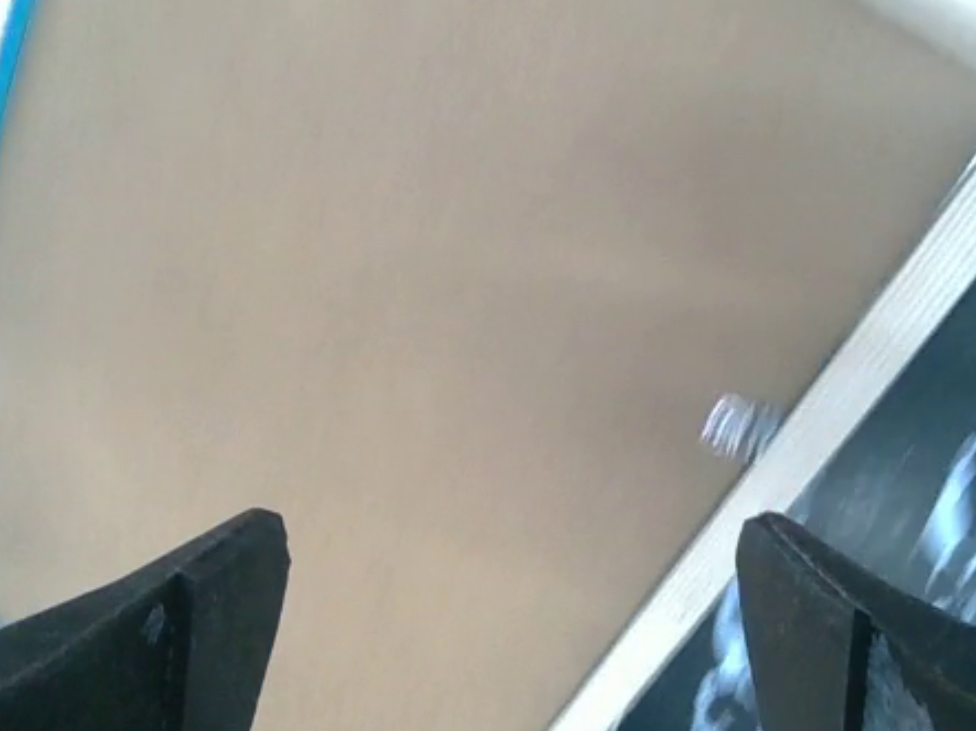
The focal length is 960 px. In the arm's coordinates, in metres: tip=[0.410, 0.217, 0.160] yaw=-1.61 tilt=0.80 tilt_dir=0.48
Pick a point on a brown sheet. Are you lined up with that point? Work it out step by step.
Brown sheet: pixel (473, 177)
Going straight down, the gripper lands at: (740, 393)
Offset right in the picture ~ -0.083 m
Offset up in the picture ~ 0.061 m
Picture right, in the arm's axes = (cos(yaw), sin(yaw)) = (cos(-1.61), sin(-1.61)) = (-0.039, -0.999)
Picture up, in the arm's axes = (-sin(yaw), cos(yaw)) = (0.999, -0.039)
Move = offset right * picture right + offset up * picture up = -0.083 * (-0.039, -0.999) + 0.061 * (0.999, -0.039) = (0.064, 0.081) m
New position = tip + move = (0.410, 0.217) + (0.064, 0.081) = (0.474, 0.298) m
Distance to move = sqrt(0.064**2 + 0.081**2) = 0.103 m
Lined up (within 0.02 m)? 0.103 >= 0.02, so no
